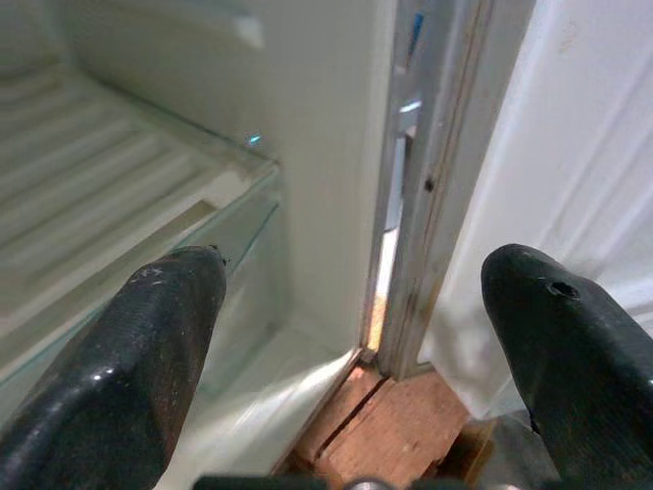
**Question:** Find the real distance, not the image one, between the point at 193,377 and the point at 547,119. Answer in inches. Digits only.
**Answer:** 7.6

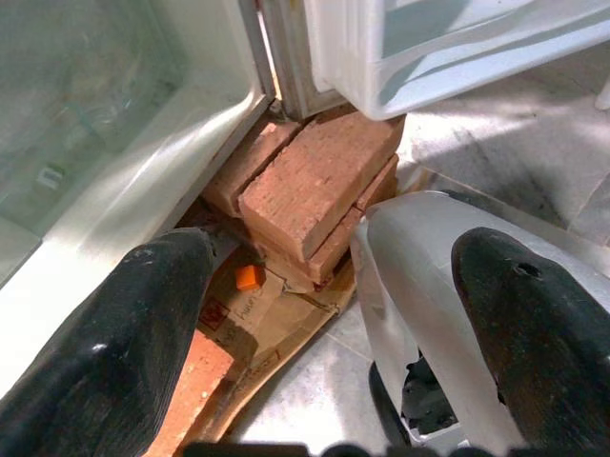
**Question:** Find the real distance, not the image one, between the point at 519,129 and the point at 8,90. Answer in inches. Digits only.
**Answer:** 28.5

